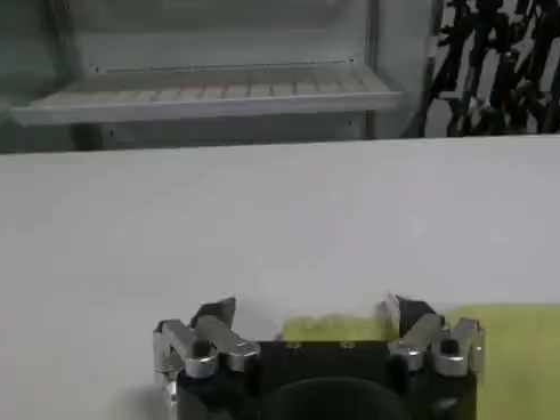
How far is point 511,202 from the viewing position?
314 millimetres

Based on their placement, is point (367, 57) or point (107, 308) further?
point (367, 57)

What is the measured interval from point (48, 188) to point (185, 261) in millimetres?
198

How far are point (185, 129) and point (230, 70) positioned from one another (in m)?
0.250

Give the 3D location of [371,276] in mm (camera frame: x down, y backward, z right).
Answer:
(43, -243, 59)

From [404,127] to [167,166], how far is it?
25.32 inches

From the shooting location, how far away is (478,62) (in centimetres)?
93.3

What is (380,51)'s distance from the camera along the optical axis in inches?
39.52

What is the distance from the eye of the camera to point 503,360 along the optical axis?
184mm

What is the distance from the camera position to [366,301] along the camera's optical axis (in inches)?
8.78

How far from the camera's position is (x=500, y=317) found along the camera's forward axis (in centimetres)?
20.7

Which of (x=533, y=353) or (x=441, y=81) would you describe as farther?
(x=441, y=81)

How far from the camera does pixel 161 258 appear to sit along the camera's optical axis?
0.268m

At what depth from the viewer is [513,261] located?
9.79 inches

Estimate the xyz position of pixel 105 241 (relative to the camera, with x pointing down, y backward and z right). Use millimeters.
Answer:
(24, -289, -132)

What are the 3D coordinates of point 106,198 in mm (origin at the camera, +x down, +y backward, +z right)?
(-11, -349, -159)

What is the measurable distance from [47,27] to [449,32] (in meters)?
1.128

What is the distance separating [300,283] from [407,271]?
0.236 feet

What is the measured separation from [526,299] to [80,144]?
4.274 ft

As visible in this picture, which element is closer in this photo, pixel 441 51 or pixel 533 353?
pixel 533 353

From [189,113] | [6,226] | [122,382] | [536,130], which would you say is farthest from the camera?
[536,130]

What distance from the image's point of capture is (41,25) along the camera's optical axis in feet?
3.403

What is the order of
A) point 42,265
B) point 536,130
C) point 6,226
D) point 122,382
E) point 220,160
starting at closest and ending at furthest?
point 122,382, point 42,265, point 6,226, point 220,160, point 536,130
